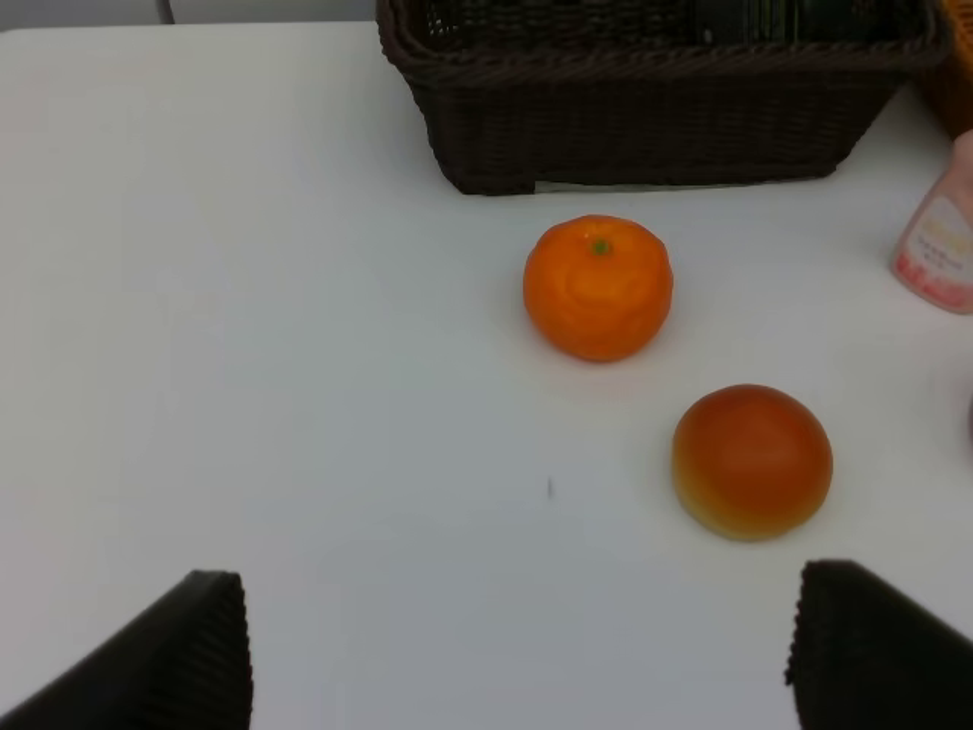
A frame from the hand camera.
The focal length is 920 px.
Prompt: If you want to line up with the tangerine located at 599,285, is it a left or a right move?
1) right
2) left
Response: 1

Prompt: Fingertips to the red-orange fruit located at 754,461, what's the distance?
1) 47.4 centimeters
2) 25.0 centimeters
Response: 2

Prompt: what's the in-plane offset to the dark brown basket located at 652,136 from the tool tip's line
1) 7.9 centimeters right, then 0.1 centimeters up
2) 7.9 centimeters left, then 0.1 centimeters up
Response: 1

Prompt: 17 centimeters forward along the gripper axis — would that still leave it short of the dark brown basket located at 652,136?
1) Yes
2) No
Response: 1

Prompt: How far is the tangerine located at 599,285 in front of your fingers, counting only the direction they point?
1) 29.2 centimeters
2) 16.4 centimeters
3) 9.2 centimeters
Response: 1

